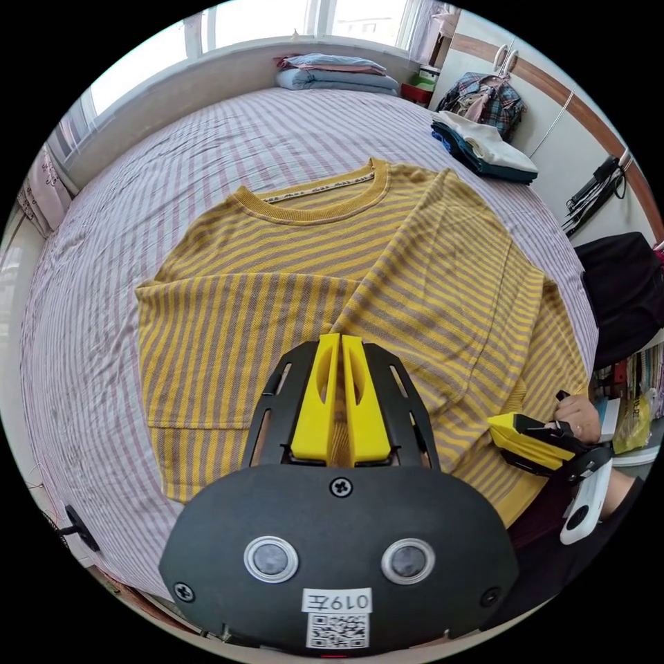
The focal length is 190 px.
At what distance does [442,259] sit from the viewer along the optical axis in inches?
8.80

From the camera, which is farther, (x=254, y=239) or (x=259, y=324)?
(x=254, y=239)

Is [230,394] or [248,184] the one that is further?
[248,184]

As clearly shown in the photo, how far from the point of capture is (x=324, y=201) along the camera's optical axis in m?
0.243

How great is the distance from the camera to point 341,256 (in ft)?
0.712

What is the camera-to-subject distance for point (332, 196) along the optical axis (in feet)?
0.812

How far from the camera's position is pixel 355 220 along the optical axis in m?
0.235

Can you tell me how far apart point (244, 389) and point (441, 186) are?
0.434 m

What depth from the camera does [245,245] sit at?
21.4 cm

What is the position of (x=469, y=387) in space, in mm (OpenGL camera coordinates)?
(142, -54, -170)

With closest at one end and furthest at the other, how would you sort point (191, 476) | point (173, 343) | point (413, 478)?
point (413, 478) → point (191, 476) → point (173, 343)

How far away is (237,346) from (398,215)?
27.5 cm

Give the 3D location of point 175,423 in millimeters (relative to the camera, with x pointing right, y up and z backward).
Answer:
(-166, -92, -150)

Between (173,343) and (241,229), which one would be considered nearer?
(173,343)

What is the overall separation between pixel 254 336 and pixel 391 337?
0.442 feet

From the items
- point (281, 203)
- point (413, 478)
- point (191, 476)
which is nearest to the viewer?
point (413, 478)

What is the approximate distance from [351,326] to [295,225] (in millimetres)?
156

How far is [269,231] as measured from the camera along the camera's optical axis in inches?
8.65

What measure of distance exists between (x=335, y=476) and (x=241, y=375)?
0.514 feet

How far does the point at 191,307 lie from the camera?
0.623 ft

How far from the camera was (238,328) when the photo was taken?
186 millimetres

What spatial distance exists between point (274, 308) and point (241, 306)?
3.7 cm

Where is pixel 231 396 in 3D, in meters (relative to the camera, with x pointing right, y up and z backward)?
(-0.101, -0.060, -0.171)
